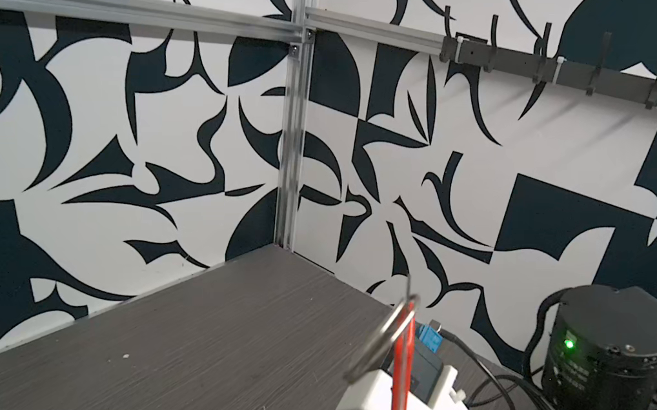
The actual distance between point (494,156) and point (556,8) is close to 21.6 cm.
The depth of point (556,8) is 61.4 cm.
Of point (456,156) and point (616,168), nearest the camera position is point (616,168).
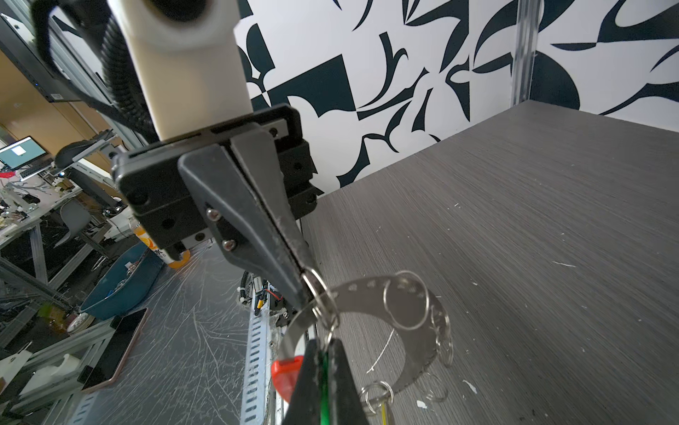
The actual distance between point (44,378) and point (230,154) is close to 84.2 cm.
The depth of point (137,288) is 62.5 cm.
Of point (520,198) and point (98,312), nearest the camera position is point (520,198).
